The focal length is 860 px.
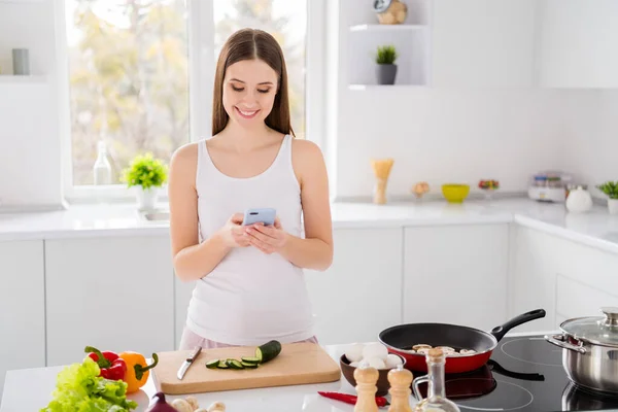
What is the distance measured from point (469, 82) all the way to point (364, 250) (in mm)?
986

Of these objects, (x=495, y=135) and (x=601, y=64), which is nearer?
(x=601, y=64)

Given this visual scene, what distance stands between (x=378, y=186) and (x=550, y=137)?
981 mm

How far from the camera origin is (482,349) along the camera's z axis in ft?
5.93

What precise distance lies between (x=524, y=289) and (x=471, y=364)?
2.03 meters

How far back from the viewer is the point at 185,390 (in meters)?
1.65

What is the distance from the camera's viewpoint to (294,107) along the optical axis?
417 centimetres

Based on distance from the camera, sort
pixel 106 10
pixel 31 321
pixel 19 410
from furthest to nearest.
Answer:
pixel 106 10 > pixel 31 321 > pixel 19 410

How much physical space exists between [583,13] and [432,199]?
1103 mm

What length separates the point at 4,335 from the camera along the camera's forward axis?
320 cm

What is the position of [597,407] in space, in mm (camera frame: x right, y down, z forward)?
(523, 364, 1562)

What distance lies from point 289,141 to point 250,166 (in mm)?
122

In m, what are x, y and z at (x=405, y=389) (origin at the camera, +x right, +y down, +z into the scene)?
(0.15, 0.29, 1.36)

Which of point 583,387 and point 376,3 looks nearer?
point 583,387

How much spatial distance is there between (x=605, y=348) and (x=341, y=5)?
2.68 metres

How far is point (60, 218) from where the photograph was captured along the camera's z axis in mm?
3516

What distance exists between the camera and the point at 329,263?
2.21 metres

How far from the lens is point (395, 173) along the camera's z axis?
4.17m

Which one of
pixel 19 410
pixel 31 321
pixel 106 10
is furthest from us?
pixel 106 10

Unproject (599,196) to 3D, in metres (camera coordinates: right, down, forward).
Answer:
(1.38, -0.05, 4.09)

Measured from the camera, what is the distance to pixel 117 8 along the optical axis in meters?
3.89

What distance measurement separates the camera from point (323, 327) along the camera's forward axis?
11.6 feet

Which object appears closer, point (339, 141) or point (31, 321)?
point (31, 321)
